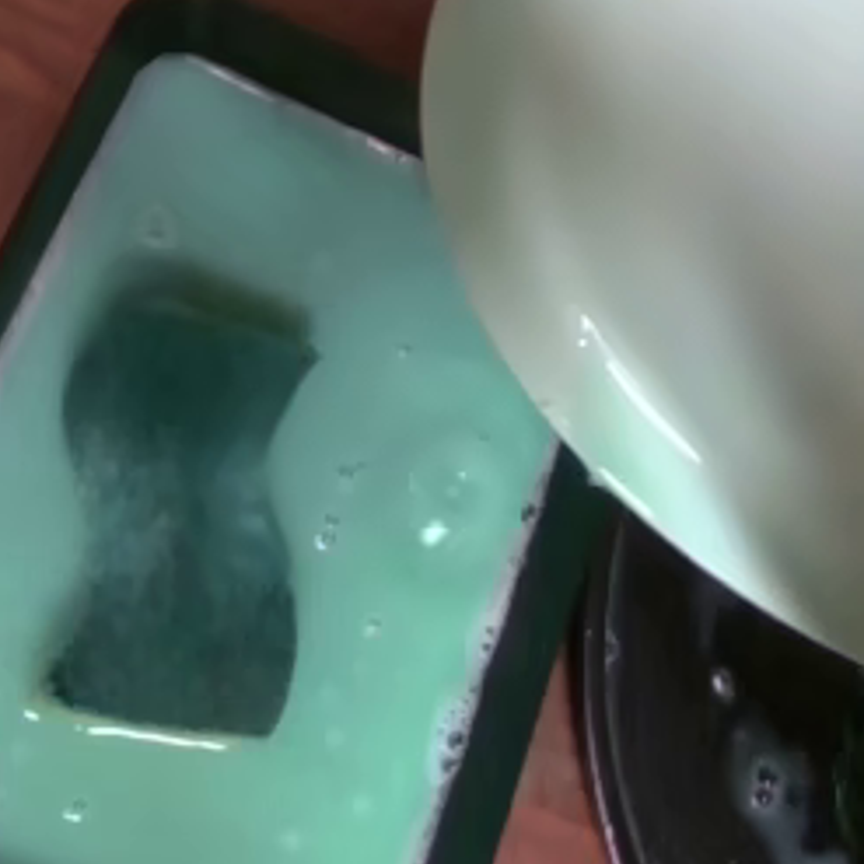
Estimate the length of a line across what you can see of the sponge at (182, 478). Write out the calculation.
Real size ≈ 13.4 cm
Endpoints: (164, 730), (198, 270)
Size in the image = √((198 - 164)² + (730 - 270)²) = 461 px
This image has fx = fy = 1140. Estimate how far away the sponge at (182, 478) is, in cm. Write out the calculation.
Distance from the camera = focal length · real size / size in the image = 1140 · 13.4 / 461 = 33.1 cm
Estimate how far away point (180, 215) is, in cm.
35.1
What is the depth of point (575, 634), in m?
0.364
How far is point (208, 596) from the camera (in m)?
0.322
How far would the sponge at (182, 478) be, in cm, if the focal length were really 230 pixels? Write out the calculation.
Distance from the camera = focal length · real size / size in the image = 230 · 13.4 / 461 = 6.7 cm
